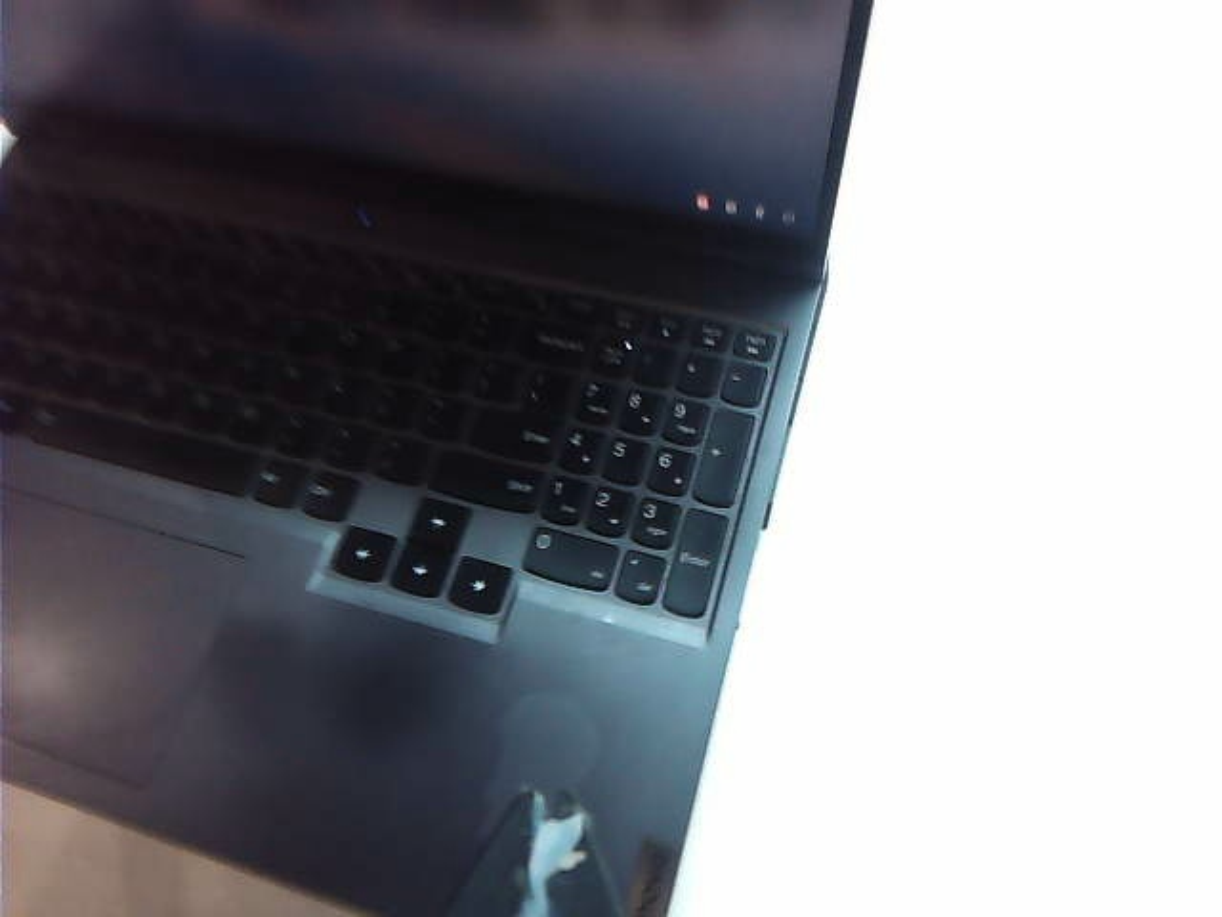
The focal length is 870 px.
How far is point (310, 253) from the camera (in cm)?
33.9
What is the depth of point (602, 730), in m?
0.257
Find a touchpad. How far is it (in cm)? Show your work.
Position in the image: (111, 606)
Endpoints: (57, 757), (124, 524)
Size in the image = √((124 - 57)² + (757 - 524)²) = 242 px
Physical size ≈ 7.6 cm
Distance from the camera = focal length × physical size / size in the image = 870 × 7.6 / 242 = 27.3 cm
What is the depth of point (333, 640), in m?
0.278
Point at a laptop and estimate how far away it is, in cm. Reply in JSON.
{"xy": [409, 310], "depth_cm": 32.4}
